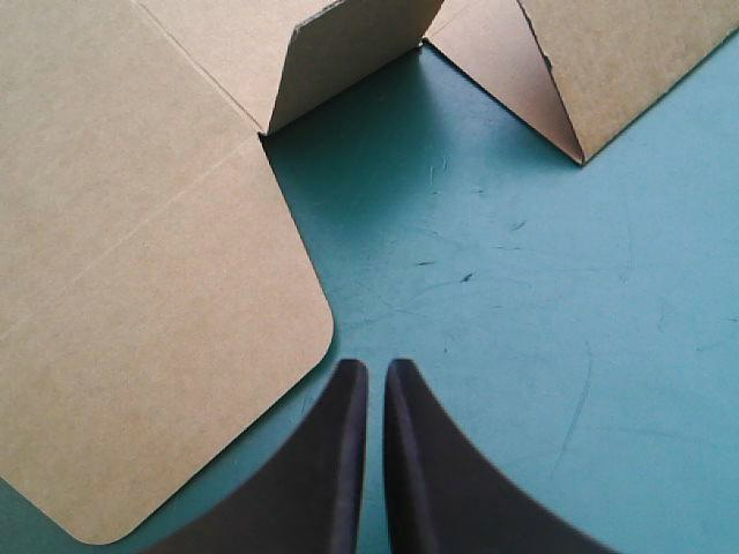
Question: I need the actual distance from the raised wall at (348, 52) to the lid panel at (140, 300), not the on-screen one. Tell me briefly.
Answer: It comes to 0.132 metres.

Question: Distance of the raised wall at (348, 52) from the lens? Tell me briefly.
Answer: Its depth is about 0.226 metres.

Question: Has pixel (238, 58) got more than 0.2 metres of space between it and the camera? Reply YES or NO.
Answer: YES

Question: What's the range from the camera to pixel (172, 371)? Tell me briefly.
Answer: 0.226 metres from the camera.

